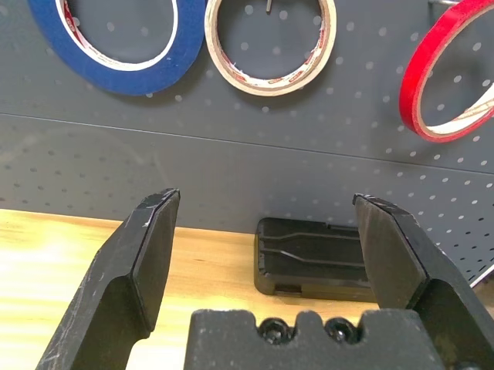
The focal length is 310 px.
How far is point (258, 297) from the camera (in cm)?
30.4
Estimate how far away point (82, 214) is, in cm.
34.8
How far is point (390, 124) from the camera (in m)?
0.270
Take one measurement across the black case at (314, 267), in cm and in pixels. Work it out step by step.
Real size ~ 8.2 cm
Endpoints: (312, 297), (318, 223)
Apparent size = sqrt((318 - 312)**2 + (297 - 223)**2) = 74 px
